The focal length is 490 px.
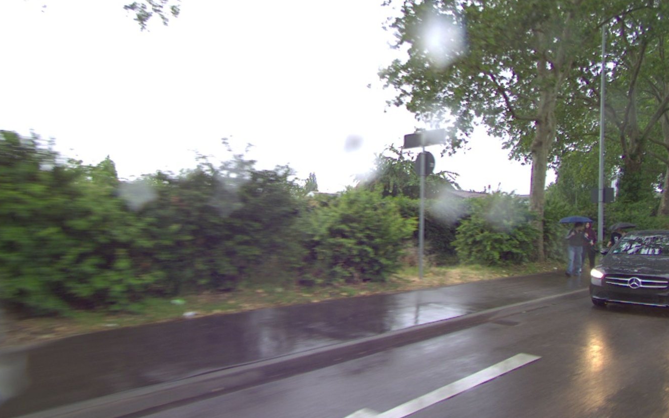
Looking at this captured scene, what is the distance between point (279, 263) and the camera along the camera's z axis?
383 inches

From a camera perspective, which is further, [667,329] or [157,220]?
[667,329]

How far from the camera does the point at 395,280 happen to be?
1111cm

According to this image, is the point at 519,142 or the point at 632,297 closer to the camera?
the point at 632,297

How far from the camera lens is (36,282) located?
5436 mm

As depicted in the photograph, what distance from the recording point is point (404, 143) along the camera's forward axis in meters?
12.5

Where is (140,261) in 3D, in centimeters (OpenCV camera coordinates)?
(-273, 70, 667)

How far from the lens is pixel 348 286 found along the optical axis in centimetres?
959

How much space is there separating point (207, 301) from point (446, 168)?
127 feet

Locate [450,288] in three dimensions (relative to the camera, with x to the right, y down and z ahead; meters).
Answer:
(2.47, 1.67, 11.04)

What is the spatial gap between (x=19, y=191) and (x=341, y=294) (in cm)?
573

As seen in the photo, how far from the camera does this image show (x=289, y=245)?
29.5ft

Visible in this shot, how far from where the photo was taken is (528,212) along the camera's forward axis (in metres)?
16.5

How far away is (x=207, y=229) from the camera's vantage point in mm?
7449

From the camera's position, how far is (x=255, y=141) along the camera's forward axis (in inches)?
340

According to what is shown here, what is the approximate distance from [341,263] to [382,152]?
34.9 meters

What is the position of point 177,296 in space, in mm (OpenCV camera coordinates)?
(-2390, 1291, 7290)

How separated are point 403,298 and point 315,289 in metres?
1.66

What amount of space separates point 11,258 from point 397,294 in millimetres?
7153

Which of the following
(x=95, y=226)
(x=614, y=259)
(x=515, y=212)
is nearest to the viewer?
(x=95, y=226)

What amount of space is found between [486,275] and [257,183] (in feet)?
24.9

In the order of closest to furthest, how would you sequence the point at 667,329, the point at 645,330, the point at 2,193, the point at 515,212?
the point at 2,193 → the point at 667,329 → the point at 645,330 → the point at 515,212
